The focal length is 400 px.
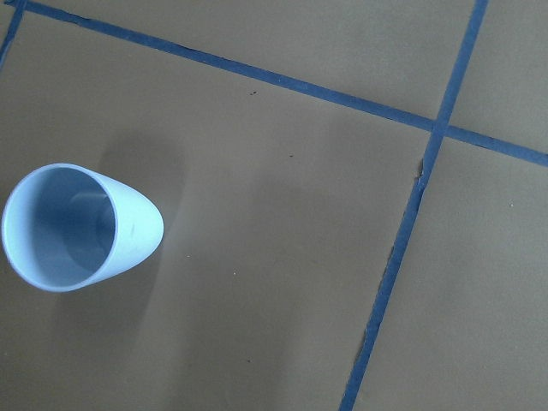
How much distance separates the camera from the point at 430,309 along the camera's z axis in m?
0.318

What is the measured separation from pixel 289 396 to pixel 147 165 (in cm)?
22.9

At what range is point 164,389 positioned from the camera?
33.5 centimetres

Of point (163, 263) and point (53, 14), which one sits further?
point (53, 14)

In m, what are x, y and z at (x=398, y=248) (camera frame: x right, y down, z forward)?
(0.101, 0.036, 0.323)

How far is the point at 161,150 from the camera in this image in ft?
1.141

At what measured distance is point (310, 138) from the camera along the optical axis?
0.335 metres

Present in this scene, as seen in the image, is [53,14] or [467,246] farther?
[53,14]

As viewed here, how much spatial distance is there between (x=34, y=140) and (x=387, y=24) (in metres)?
0.329

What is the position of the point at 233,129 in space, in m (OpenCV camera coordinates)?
(-0.036, -0.064, 0.342)

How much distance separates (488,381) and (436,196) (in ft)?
0.494

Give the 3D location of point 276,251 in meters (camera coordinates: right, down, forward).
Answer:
(0.002, 0.040, 0.332)

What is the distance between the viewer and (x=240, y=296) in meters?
0.333

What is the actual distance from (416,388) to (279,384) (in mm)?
110

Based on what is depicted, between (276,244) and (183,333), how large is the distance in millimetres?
109

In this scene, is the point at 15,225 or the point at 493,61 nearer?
the point at 15,225

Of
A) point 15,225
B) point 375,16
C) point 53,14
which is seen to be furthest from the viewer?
point 53,14

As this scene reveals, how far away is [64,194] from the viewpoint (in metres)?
0.291

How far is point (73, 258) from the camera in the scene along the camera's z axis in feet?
0.978

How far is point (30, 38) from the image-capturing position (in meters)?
0.368

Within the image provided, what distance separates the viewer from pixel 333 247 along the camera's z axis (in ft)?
1.075

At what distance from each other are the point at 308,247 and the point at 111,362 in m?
0.197

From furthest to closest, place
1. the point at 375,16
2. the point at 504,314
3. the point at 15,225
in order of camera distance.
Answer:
the point at 375,16, the point at 504,314, the point at 15,225
